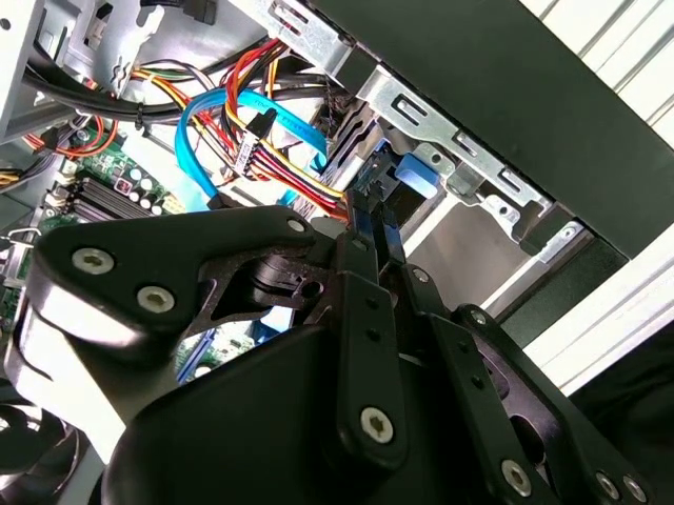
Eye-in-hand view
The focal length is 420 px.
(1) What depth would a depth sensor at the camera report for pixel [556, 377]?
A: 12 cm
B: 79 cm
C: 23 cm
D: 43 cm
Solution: D
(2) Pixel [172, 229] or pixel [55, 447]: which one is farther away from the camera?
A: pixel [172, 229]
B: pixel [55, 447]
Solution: B
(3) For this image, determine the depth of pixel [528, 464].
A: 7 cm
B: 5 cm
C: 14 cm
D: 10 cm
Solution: A
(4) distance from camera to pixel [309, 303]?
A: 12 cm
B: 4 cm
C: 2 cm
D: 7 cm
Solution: A
